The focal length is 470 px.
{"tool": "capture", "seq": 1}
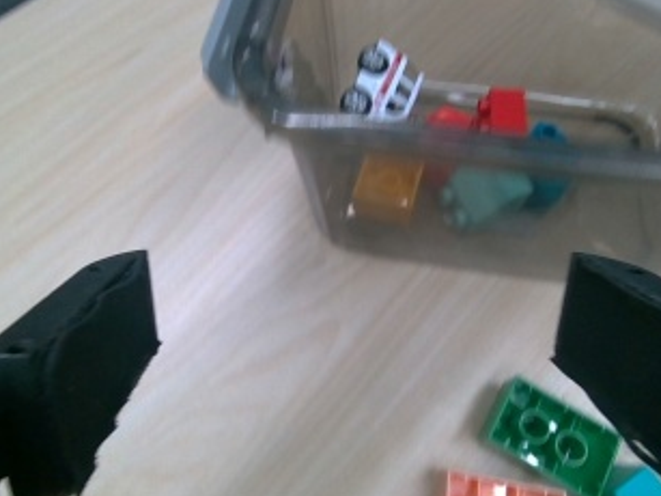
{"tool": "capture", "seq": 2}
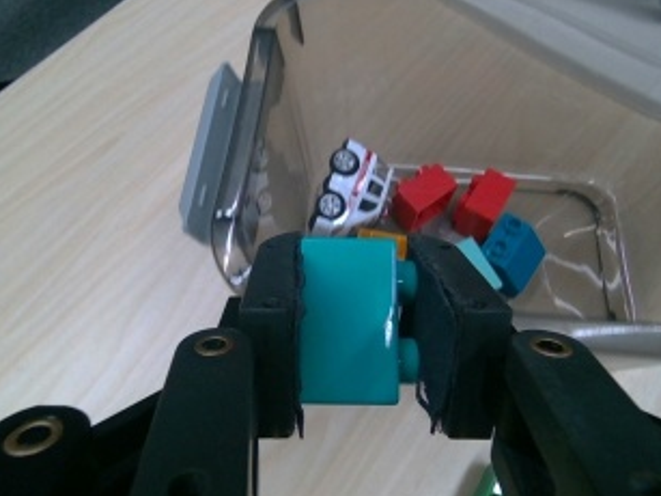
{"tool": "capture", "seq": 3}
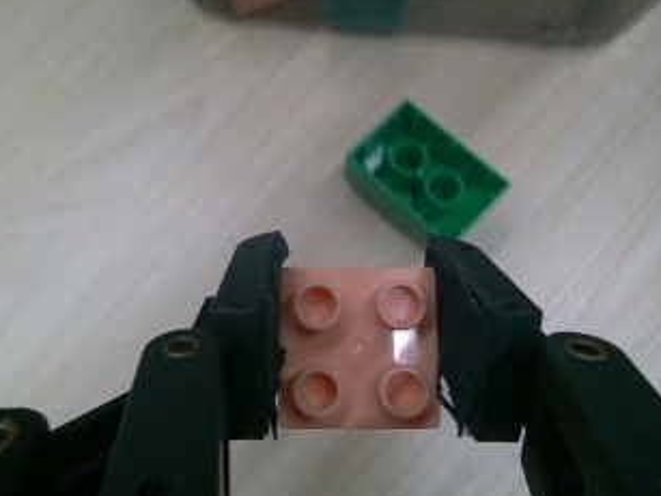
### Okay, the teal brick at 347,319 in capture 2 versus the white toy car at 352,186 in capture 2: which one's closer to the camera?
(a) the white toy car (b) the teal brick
b

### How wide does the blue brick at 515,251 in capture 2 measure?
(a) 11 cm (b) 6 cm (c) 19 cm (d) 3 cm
d

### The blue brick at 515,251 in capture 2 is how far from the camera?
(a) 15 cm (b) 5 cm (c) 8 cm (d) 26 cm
d

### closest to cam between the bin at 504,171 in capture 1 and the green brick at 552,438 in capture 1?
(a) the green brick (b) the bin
b

